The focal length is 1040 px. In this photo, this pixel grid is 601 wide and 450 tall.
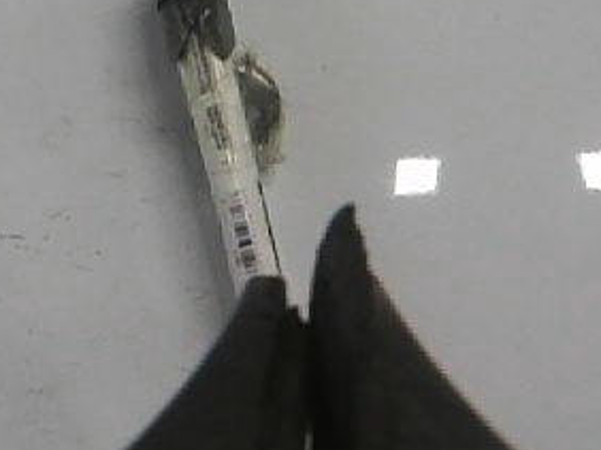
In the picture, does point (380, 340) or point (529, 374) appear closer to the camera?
point (380, 340)

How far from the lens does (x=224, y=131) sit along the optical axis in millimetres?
309

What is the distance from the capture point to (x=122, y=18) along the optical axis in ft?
1.092

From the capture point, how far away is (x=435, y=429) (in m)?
0.089

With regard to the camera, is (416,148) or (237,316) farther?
(416,148)

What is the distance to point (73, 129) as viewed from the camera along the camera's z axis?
33.3 cm

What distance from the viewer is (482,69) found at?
0.331 meters

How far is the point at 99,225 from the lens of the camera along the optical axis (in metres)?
0.332

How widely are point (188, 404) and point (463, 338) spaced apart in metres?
0.245

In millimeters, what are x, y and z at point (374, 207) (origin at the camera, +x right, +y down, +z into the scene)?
(23, -5, 331)

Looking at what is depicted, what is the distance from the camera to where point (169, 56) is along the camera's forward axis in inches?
13.09

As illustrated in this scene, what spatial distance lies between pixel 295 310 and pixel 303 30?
22.1 centimetres

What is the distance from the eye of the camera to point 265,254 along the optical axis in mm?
318

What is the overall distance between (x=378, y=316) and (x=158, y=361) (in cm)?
23.5

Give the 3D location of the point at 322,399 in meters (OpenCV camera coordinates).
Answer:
(0.002, 0.018, 0.112)

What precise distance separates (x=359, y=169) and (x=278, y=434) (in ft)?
0.798

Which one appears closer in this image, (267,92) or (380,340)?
(380,340)

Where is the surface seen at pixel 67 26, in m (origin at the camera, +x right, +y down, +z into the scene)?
(-0.075, -0.064, 0.333)

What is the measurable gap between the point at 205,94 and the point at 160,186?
3.9 centimetres

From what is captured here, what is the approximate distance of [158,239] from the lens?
332mm
